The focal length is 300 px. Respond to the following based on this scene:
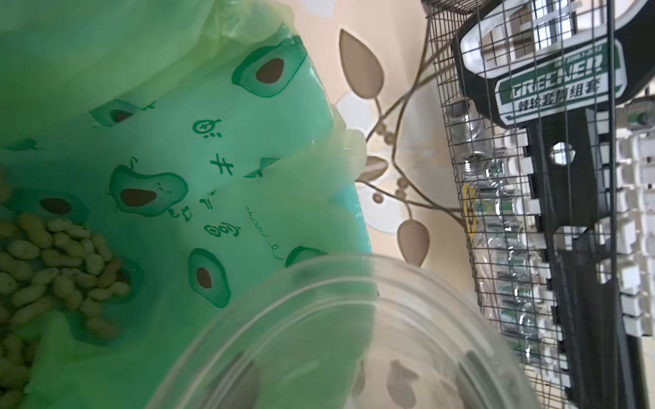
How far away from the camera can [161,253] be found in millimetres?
307

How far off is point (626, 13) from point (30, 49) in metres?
0.266

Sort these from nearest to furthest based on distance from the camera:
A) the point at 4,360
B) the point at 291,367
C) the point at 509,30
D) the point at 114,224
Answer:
the point at 291,367, the point at 509,30, the point at 4,360, the point at 114,224

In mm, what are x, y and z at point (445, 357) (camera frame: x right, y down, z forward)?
(40, 47, 95)

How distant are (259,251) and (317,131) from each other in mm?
121

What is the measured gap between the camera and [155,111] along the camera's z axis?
218 mm

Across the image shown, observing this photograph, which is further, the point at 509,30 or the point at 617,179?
the point at 509,30

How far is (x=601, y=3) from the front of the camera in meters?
0.139

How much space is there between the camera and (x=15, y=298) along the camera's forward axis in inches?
9.88

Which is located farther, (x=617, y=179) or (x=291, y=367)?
(x=617, y=179)

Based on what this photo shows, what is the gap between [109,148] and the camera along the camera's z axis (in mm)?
245

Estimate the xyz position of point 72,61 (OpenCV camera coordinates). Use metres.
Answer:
(-0.111, -0.058, 0.140)

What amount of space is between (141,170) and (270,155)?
0.122 metres

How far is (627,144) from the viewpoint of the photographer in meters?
0.152

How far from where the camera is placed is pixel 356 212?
212 millimetres

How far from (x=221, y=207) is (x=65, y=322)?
15.1 cm

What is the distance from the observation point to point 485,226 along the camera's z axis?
0.233 m

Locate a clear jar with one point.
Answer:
(299, 273)
